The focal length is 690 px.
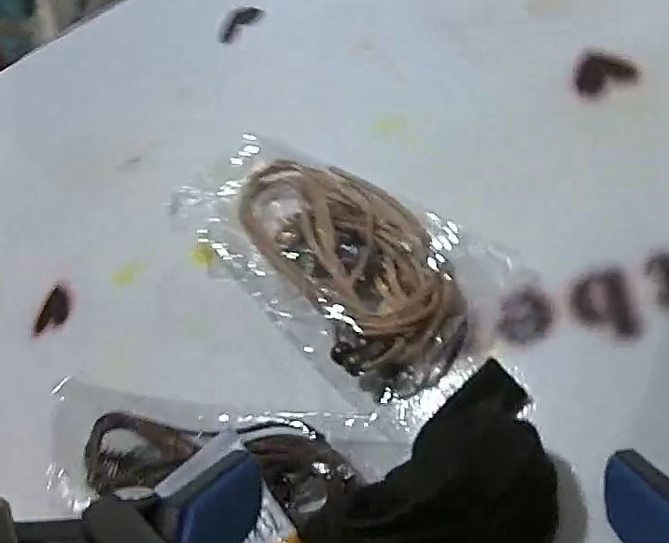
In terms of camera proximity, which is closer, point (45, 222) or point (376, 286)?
point (376, 286)

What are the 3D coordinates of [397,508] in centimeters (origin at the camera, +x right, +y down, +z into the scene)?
(1.5, 6.2, 17.4)

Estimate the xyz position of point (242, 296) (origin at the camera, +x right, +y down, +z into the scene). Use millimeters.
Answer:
(-39, 10, 293)

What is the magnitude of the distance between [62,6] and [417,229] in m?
0.97

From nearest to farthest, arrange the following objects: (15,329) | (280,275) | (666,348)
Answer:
(666,348) < (280,275) < (15,329)

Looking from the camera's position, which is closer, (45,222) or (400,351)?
(400,351)

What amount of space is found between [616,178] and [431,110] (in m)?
0.09

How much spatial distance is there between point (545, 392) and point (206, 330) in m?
0.15

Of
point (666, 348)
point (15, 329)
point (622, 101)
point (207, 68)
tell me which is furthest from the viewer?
point (207, 68)

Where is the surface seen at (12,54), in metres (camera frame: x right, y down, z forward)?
(-0.461, -0.301, 0.871)

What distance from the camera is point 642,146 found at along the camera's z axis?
0.24m

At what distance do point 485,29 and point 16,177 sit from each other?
1.058ft

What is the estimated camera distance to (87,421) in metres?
0.30

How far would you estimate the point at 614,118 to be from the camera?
0.833 feet

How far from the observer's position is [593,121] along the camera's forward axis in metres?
0.26

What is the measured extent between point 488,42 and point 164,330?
0.646 ft

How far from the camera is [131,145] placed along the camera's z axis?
15.34 inches

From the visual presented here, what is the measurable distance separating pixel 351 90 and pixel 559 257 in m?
0.14

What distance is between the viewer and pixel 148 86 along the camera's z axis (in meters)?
0.41

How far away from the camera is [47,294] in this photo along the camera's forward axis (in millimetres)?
360

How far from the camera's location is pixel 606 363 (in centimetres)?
21.1

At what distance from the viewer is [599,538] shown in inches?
7.29

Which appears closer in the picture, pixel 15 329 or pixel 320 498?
pixel 320 498
